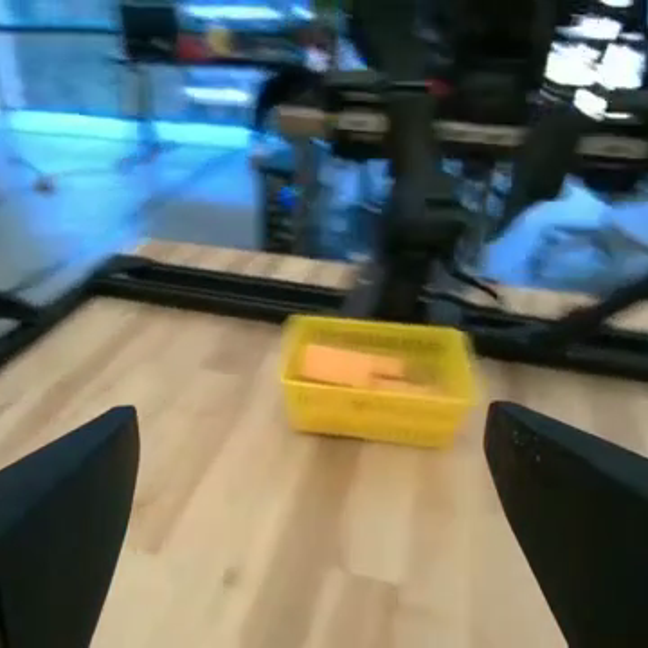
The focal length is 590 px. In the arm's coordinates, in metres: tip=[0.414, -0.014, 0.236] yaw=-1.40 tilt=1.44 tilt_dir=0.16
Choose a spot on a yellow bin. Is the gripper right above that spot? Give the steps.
Yellow bin: pixel (414, 420)
Where the gripper would land: below the picture
Gap right in the picture ≈ 0.118 m
Gap up in the picture ≈ 0.282 m
Picture right, in the arm's axes = (cos(yaw), sin(yaw)) = (cos(-1.40), sin(-1.40)) = (0.170, -0.985)
Picture up, in the arm's axes = (-sin(yaw), cos(yaw)) = (0.985, 0.170)
Move = gap right × picture right + gap up × picture up = 0.118 × (0.170, -0.985) + 0.282 × (0.985, 0.170) = (0.298, -0.068) m
Target = tip + move = (0.414, -0.014) + (0.298, -0.068) = (0.712, -0.082) m
Distance to move = √(0.298² + (-0.068)²) = 0.306 m
Lined up (within 0.02 m)? 0.306 ≥ 0.02, so no
